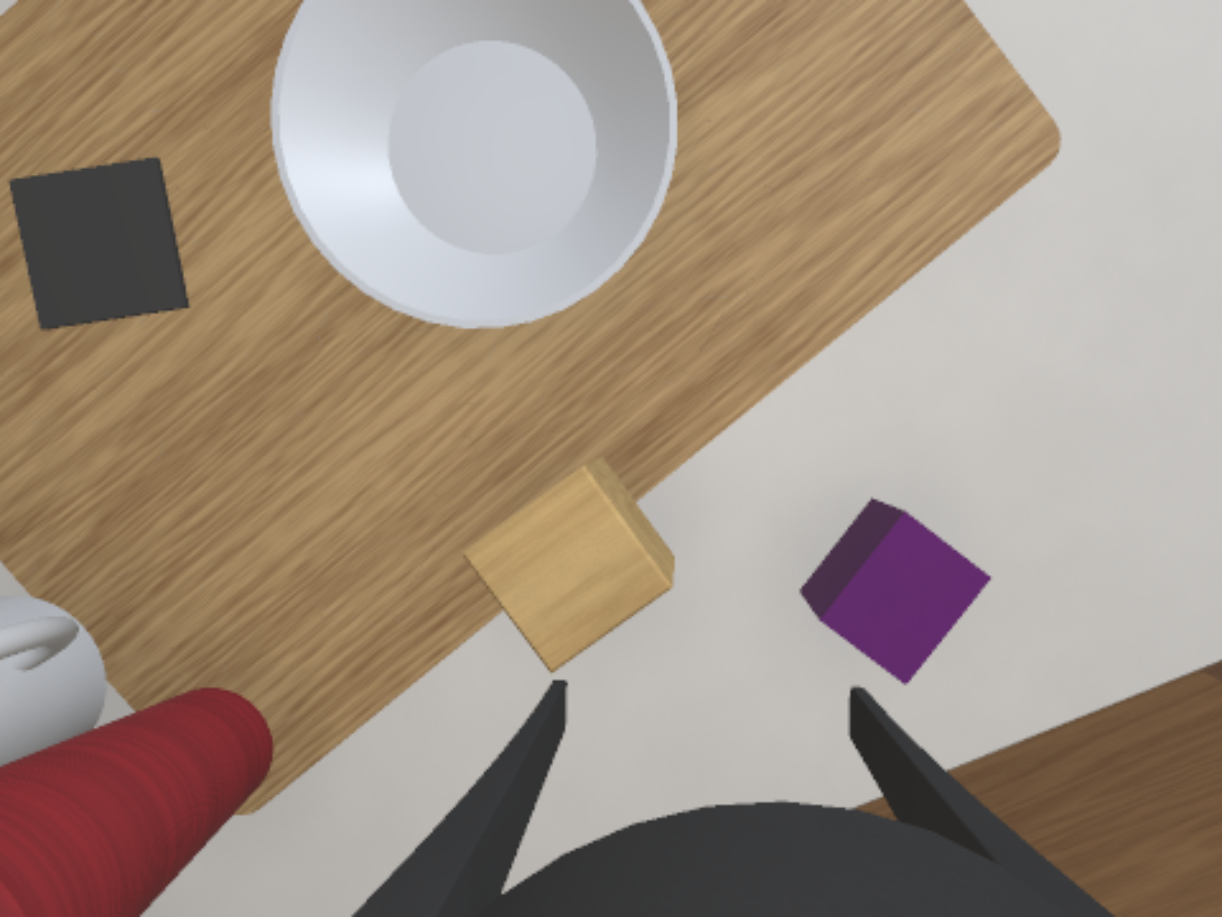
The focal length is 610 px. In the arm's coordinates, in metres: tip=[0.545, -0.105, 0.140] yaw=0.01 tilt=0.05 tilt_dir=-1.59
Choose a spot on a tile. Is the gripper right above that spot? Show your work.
Tile: at (100, 243)
Where the gripper would land: (698, 605)
Error right in the image ≈ -0.247 m
Error up in the image ≈ 0.142 m
Image right, in the arm's axes = (cos(yaw), sin(yaw)) = (cos(0.01), sin(0.01)) = (1.000, 0.010)
Image up, in the arm's axes = (-sin(yaw), cos(yaw)) = (-0.010, 1.000)
Move = error right · image right + error up · image up = -0.247 · (1.000, 0.010) + 0.142 · (-0.010, 1.000) = (-0.248, 0.140) m
Goal = tip + move = (0.545, -0.105) + (-0.248, 0.140) = (0.297, 0.035) m
Distance to move = √((-0.248)² + 0.140²) = 0.285 m
Lined up (within 0.02 m)? 0.285 ≥ 0.02, so no
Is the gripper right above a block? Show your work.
Block: at (574, 564)
Where the gripper would land: (698, 605)
Error right in the image ≈ -0.045 m
Error up in the image ≈ 0.028 m
Image right, in the arm's axes = (cos(yaw), sin(yaw)) = (cos(0.01), sin(0.01)) = (1.000, 0.010)
Image up, in the arm's axes = (-sin(yaw), cos(yaw)) = (-0.010, 1.000)
Move = error right · image right + error up · image up = -0.045 · (1.000, 0.010) + 0.028 · (-0.010, 1.000) = (-0.045, 0.028) m
Goal = tip + move = (0.545, -0.105) + (-0.045, 0.028) = (0.500, -0.077) m
Distance to move = √((-0.045)² + 0.028²) = 0.053 m
Lined up (within 0.02 m)? 0.053 ≥ 0.02, so no
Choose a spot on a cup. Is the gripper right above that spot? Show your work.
Cup: at (75, 818)
Where the gripper would land: (698, 605)
Error right in the image ≈ -0.181 m
Error up in the image ≈ -0.042 m
Image right, in the arm's axes = (cos(yaw), sin(yaw)) = (cos(0.01), sin(0.01)) = (1.000, 0.010)
Image up, in the arm's axes = (-sin(yaw), cos(yaw)) = (-0.010, 1.000)
Move = error right · image right + error up · image up = -0.181 · (1.000, 0.010) + (-0.042) · (-0.010, 1.000) = (-0.181, -0.044) m
Goal = tip + move = (0.545, -0.105) + (-0.181, -0.044) = (0.364, -0.149) m
Distance to move = √((-0.181)² + (-0.044)²) = 0.186 m
Lined up (within 0.02 m)? 0.186 ≥ 0.02, so no
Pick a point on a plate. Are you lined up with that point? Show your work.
Plate: at (474, 149)
Where the gripper would land: (698, 605)
Error right in the image ≈ -0.095 m
Error up in the image ≈ 0.184 m
Image right, in the arm's axes = (cos(yaw), sin(yaw)) = (cos(0.01), sin(0.01)) = (1.000, 0.010)
Image up, in the arm's axes = (-sin(yaw), cos(yaw)) = (-0.010, 1.000)
Move = error right · image right + error up · image up = -0.095 · (1.000, 0.010) + 0.184 · (-0.010, 1.000) = (-0.097, 0.183) m
Goal = tip + move = (0.545, -0.105) + (-0.097, 0.183) = (0.448, 0.078) m
Distance to move = √((-0.097)² + 0.183²) = 0.207 m
Lined up (within 0.02 m)? 0.207 ≥ 0.02, so no
